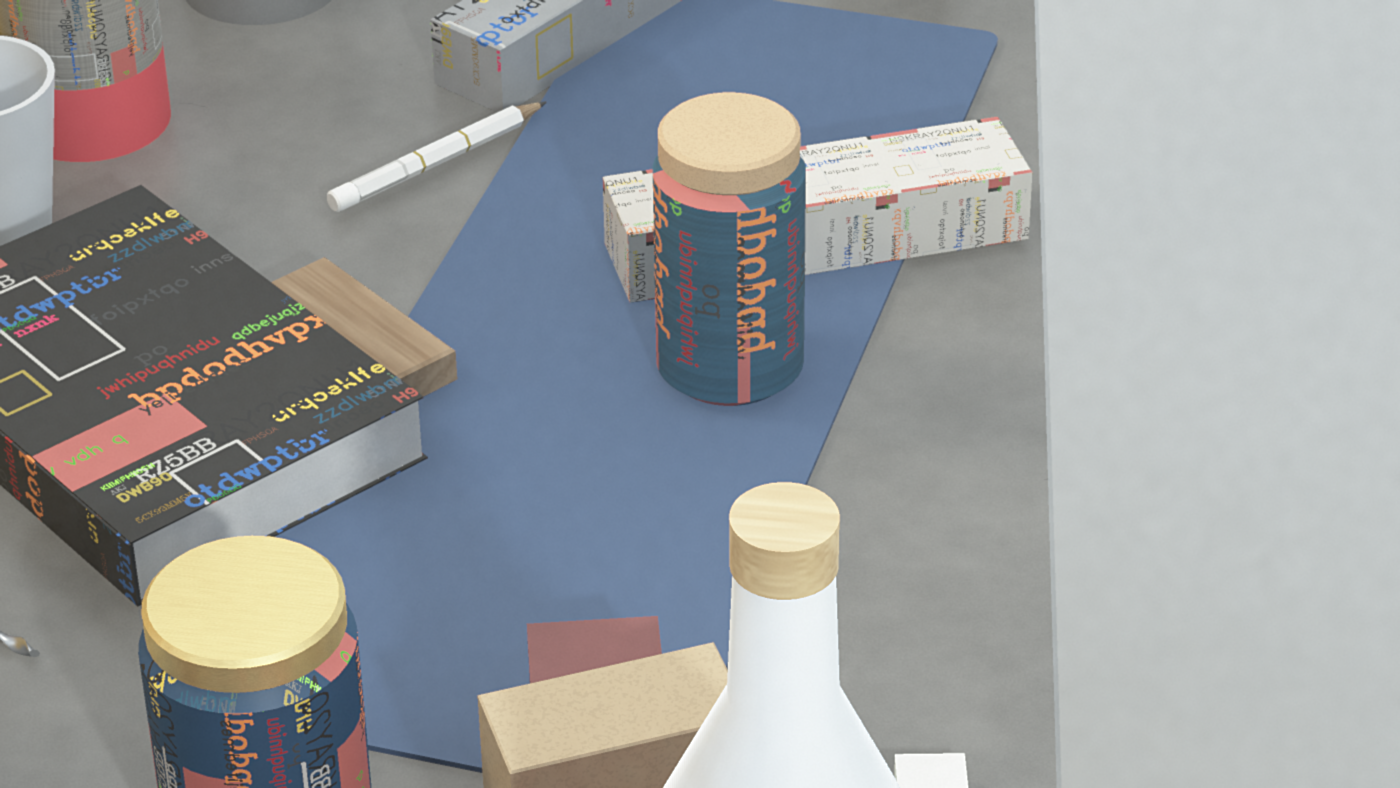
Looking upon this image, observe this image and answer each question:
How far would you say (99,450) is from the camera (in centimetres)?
139.5

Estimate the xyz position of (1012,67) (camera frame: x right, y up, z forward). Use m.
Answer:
(0.153, 0.160, 1.690)

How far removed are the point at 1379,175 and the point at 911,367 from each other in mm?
1856

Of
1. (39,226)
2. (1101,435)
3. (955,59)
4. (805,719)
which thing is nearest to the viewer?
(805,719)

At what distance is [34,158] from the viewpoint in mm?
1543

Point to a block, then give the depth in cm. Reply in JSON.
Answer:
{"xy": [372, 325], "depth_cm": 148.7}

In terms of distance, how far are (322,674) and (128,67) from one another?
0.503 metres

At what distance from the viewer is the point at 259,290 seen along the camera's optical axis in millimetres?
1483

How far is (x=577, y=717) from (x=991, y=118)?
1.632 feet

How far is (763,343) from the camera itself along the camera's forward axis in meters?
1.445

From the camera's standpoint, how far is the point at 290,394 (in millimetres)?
1424

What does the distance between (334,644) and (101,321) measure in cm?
32.0

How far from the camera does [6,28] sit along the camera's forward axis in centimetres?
160.1

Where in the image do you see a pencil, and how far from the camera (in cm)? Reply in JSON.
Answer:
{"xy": [430, 156], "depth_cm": 161.1}

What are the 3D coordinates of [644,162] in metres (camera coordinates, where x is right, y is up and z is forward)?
(-0.026, 0.109, 1.620)

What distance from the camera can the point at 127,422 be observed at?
140.9 centimetres

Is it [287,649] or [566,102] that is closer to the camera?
[287,649]

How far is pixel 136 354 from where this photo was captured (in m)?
1.447

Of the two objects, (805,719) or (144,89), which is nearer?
(805,719)
